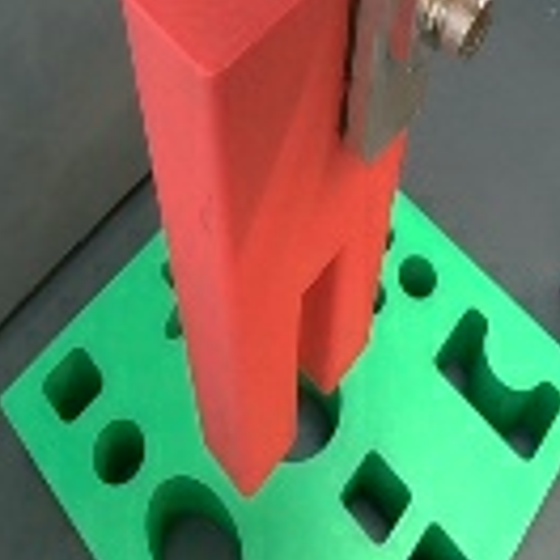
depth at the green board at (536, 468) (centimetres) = 34.1
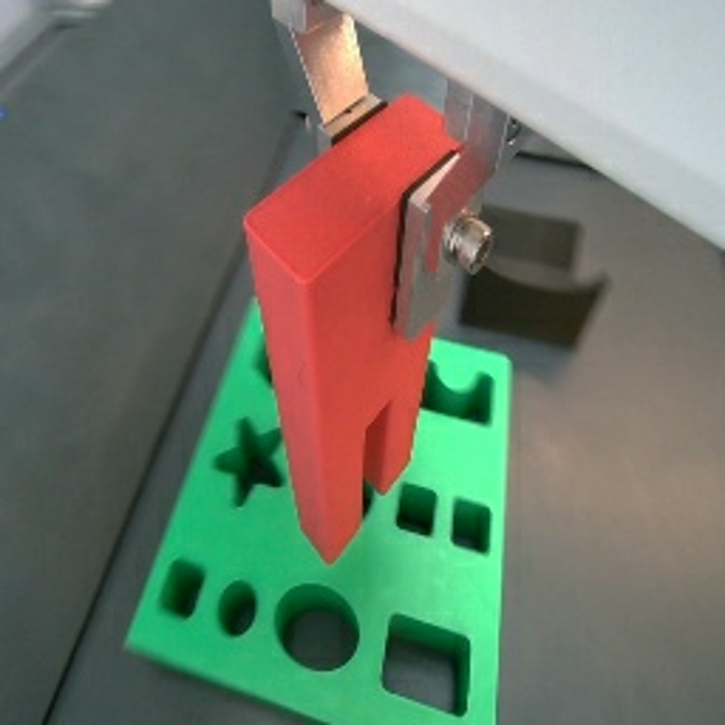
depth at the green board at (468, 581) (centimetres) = 29.2
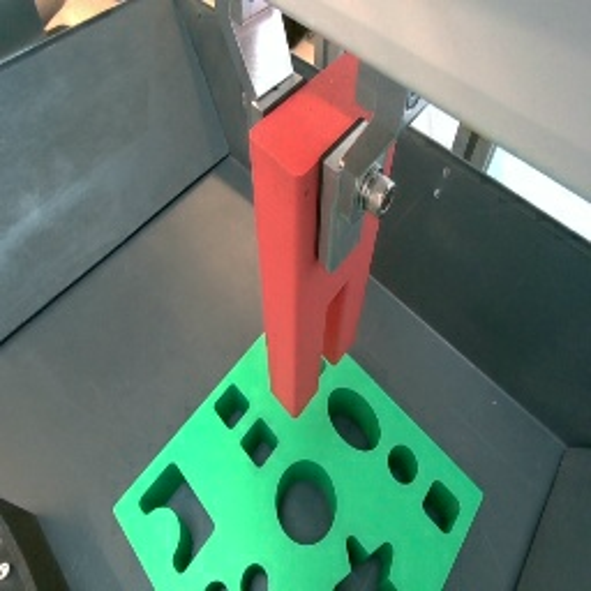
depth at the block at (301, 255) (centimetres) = 13.3
